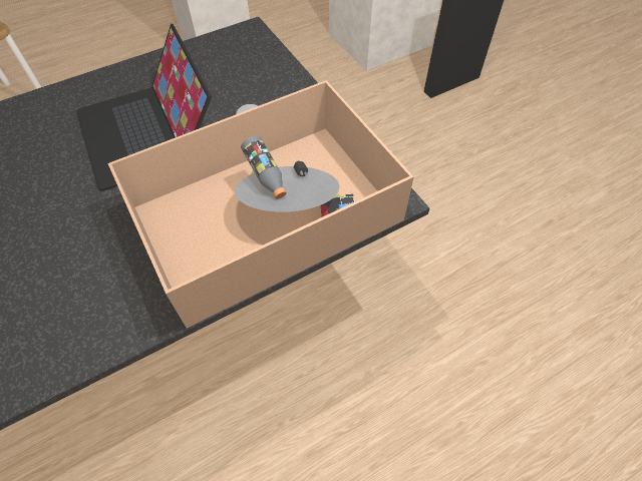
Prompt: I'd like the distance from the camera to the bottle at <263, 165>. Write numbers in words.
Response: four feet

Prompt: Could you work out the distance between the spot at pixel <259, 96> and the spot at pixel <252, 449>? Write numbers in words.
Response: four feet

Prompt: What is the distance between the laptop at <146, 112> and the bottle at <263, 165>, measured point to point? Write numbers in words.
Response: two feet

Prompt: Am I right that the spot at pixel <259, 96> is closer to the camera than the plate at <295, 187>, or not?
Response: no

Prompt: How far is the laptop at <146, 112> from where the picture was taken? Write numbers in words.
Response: five feet

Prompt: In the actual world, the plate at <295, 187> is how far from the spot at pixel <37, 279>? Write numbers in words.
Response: two feet

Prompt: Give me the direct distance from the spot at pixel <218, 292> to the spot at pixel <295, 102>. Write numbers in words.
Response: two feet

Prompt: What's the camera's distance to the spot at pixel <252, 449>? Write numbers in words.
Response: five feet

